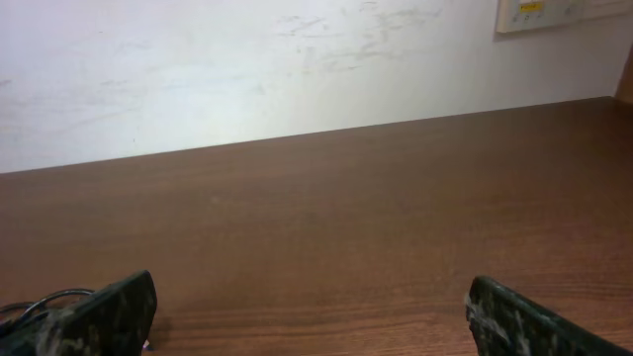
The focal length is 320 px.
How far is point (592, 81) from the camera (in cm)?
57.8
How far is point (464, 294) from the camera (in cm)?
27.5
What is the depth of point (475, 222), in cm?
35.1
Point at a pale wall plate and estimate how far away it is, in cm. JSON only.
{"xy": [554, 15], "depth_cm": 51.5}
